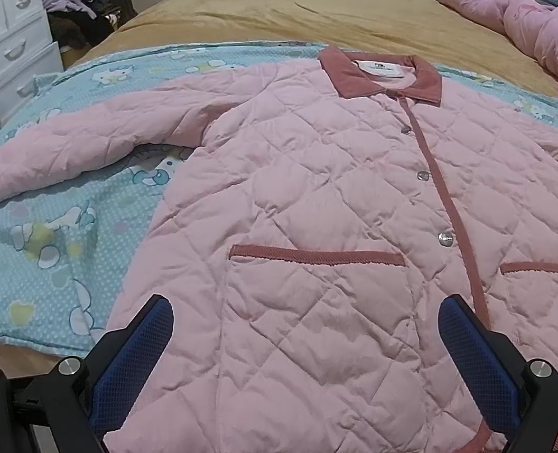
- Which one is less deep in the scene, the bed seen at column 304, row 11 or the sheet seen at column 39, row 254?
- The closer one is the sheet.
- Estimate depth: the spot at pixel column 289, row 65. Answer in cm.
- I'd estimate 51.6cm.
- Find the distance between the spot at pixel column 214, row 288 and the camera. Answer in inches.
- That's 9.5in.
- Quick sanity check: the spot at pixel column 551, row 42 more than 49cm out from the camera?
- yes
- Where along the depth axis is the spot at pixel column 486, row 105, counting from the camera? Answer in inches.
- The camera is 18.5in from the spot at pixel column 486, row 105.
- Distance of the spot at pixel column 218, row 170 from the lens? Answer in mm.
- That's 333mm.
